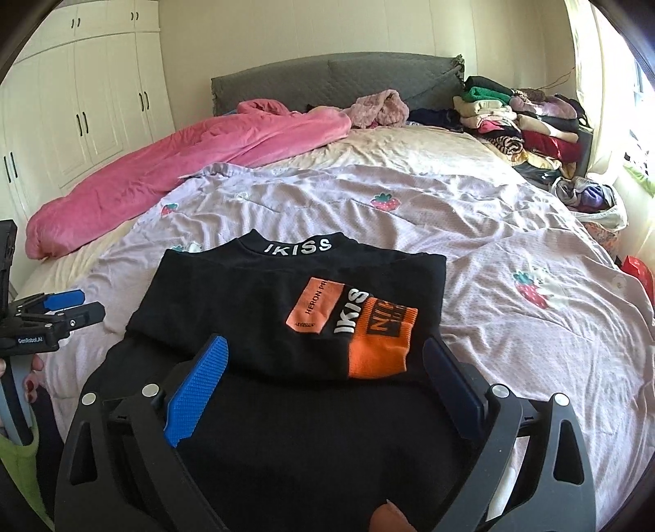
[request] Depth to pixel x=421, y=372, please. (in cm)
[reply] 18.8 cm.
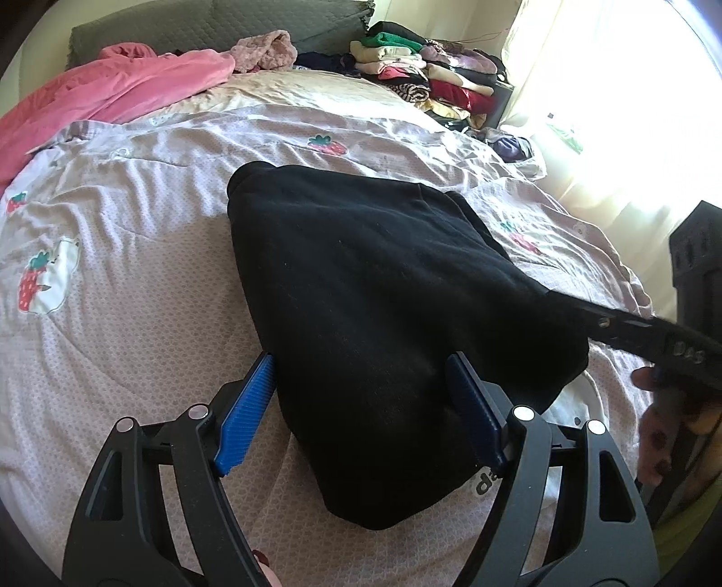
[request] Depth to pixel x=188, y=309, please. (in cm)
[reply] 15.6 cm.
